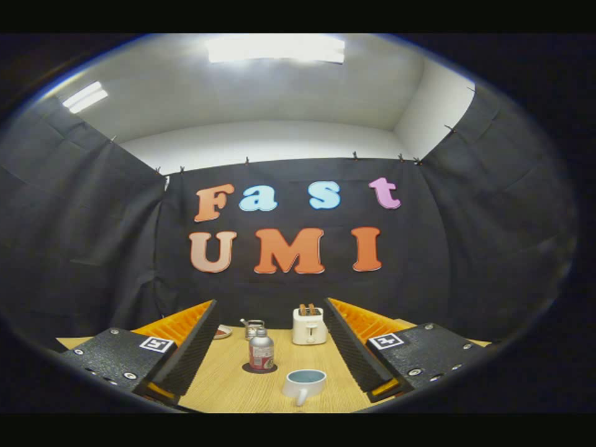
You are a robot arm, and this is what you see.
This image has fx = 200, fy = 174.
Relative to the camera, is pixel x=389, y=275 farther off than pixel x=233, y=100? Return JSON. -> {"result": false}
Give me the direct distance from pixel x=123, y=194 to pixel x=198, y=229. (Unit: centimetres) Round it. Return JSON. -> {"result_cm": 57}
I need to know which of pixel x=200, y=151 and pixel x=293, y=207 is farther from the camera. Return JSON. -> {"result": "pixel x=200, y=151"}
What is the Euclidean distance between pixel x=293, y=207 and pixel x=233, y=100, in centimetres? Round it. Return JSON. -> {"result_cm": 142}
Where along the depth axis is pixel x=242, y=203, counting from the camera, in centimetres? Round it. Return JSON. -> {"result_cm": 117}
